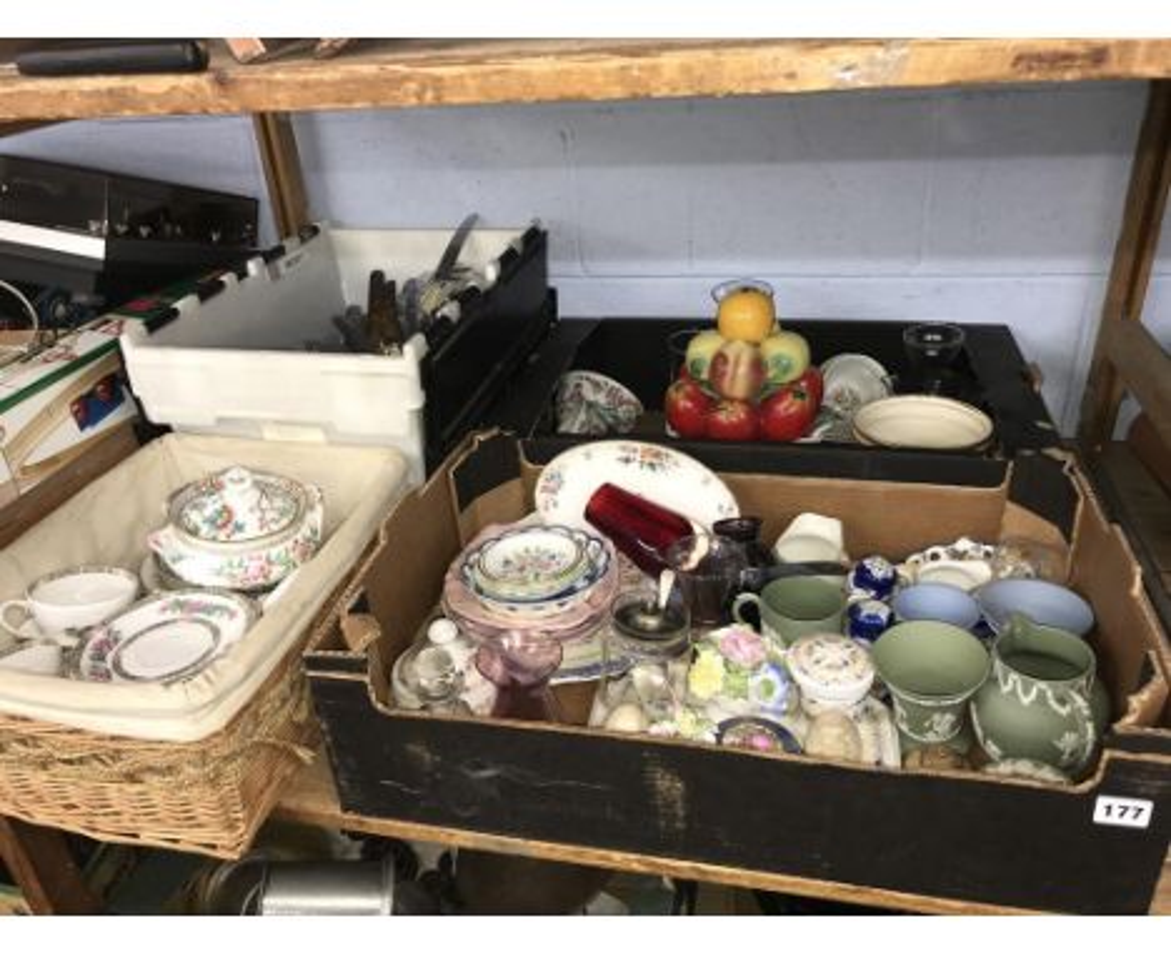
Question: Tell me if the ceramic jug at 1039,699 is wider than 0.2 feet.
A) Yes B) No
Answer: A) Yes

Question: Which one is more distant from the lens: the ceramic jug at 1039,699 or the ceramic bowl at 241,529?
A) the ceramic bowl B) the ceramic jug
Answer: A) the ceramic bowl

